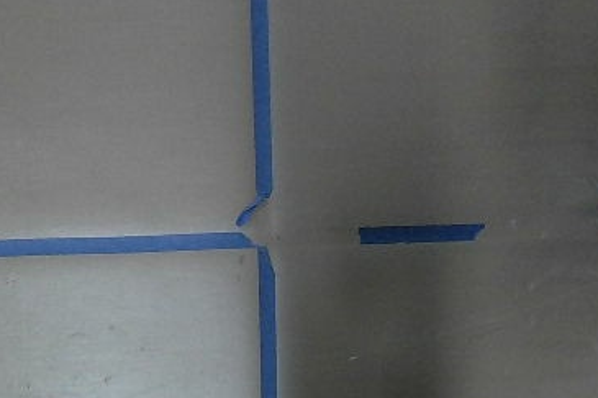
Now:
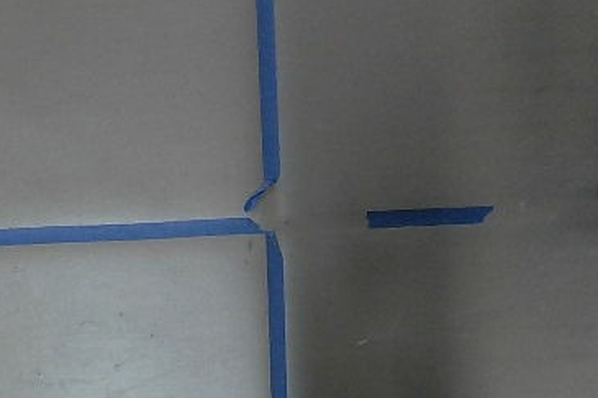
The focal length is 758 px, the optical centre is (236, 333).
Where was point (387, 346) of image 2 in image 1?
[378, 362]
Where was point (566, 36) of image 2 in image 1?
[558, 56]
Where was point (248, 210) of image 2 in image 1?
[240, 225]
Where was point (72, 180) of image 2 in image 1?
[64, 193]
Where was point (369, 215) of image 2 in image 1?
[361, 231]
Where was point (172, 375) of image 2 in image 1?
[162, 389]
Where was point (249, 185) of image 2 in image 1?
[242, 200]
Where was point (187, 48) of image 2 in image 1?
[181, 62]
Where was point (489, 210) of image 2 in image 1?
[480, 228]
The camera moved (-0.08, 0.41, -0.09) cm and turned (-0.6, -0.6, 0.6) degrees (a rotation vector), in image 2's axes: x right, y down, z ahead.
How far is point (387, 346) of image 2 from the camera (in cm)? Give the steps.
Match in image 1: (378, 362)
Lens distortion: small
With the camera's turn undone = (378, 362) rotated by (0.6, 0.6, -0.6) degrees = (386, 353)
Disparity in y = 353 - 346 = 7 px, too small to triangulate
Depth by eye ~ 46.7 cm
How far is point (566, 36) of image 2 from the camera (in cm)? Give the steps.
Match in image 1: (558, 56)
Lens distortion: small
With the camera's turn undone = (558, 56) rotated by (0.6, 0.6, -0.6) degrees = (566, 42)
Disparity in y = 42 - 36 = 6 px, too small to triangulate
Depth by eye ~ 43.2 cm
